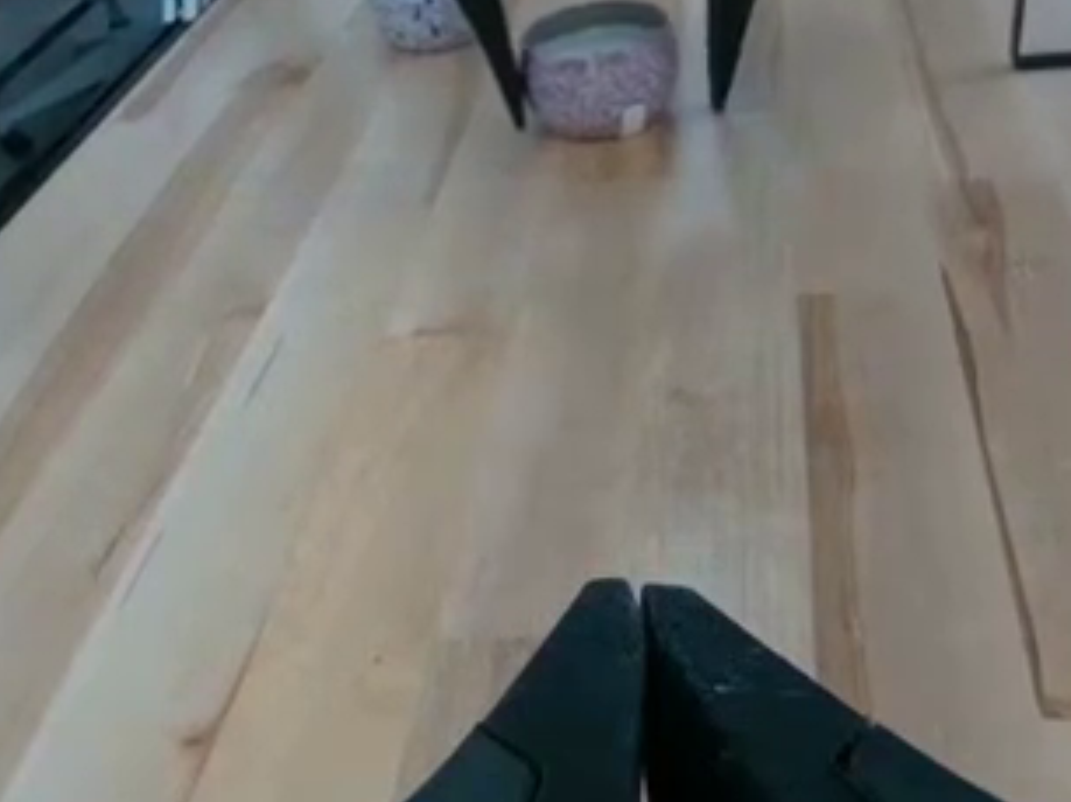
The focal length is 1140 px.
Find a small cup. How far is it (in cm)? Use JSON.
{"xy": [600, 47], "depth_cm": 43.4}
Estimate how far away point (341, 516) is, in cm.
30.7
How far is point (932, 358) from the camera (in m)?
0.320
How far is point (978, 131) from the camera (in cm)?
41.3
